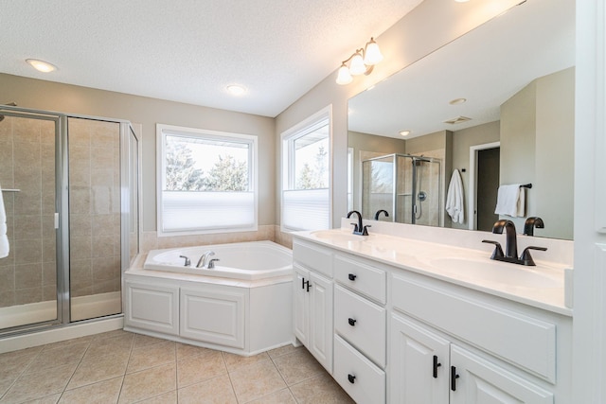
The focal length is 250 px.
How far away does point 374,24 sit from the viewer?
1646mm

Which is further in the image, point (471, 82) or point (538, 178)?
point (471, 82)

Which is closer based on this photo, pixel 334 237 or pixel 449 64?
pixel 449 64

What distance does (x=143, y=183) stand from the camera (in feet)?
9.33

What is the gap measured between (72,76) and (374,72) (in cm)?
275

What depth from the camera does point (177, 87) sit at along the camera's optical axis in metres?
2.58

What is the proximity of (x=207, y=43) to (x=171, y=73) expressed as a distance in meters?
0.66

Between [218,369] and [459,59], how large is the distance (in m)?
2.45

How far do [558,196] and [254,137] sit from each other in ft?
9.96

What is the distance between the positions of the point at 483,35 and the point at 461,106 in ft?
1.06

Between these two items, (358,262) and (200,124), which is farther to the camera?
(200,124)

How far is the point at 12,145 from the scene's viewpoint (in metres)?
2.34

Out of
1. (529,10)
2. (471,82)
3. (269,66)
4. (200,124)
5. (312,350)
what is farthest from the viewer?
(200,124)

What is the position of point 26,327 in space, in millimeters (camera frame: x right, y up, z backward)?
(-2262, -1028, -2027)

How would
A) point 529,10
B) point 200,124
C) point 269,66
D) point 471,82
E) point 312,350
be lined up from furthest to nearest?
point 200,124 > point 269,66 > point 312,350 > point 471,82 > point 529,10

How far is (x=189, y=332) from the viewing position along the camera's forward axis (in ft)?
6.65

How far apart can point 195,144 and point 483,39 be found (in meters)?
2.95

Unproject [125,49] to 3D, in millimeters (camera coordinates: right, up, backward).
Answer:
(-1379, 1184, -1928)

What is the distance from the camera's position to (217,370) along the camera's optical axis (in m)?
1.74

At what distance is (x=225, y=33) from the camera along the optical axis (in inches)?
68.9

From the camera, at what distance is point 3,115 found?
2.17 metres

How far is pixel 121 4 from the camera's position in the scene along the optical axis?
1493 millimetres

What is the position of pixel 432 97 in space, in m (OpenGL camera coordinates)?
(0.78, 0.63, -1.51)
